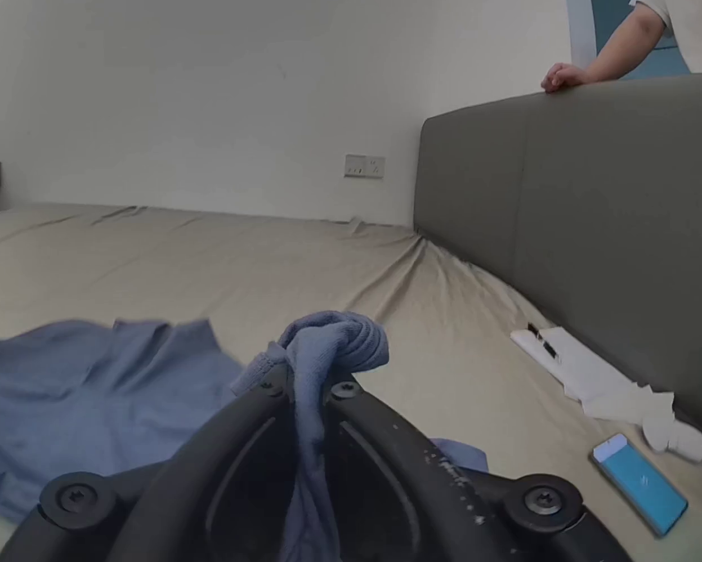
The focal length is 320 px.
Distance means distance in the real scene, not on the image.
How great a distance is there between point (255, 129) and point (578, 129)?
115.8 cm

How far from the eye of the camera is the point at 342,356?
11.5 centimetres

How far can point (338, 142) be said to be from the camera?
126.8 centimetres

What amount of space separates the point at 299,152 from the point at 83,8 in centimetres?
136.9

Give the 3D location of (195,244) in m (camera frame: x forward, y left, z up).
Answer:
(0.861, 0.458, 0.099)

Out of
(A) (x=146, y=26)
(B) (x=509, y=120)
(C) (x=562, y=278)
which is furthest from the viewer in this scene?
(A) (x=146, y=26)

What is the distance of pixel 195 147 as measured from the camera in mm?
1158

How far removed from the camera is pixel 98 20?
794mm

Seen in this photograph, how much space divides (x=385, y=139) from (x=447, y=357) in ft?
3.58

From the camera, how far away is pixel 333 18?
3.424ft

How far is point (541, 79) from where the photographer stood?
2.089 ft

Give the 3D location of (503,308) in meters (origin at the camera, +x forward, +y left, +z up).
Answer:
(0.675, -0.343, -0.071)

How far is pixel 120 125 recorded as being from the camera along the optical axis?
3.414ft

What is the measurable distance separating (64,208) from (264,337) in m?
1.32

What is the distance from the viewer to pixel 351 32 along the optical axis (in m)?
1.08

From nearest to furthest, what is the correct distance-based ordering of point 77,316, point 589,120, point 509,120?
1. point 77,316
2. point 589,120
3. point 509,120

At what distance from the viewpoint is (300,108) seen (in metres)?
1.18

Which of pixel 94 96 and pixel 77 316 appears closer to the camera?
pixel 77 316

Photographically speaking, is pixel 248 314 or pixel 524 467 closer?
pixel 524 467

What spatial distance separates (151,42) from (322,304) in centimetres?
135.7

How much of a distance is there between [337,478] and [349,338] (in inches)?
1.99

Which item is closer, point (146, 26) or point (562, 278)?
point (562, 278)

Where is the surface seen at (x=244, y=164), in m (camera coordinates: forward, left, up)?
(1.229, 0.447, 0.483)
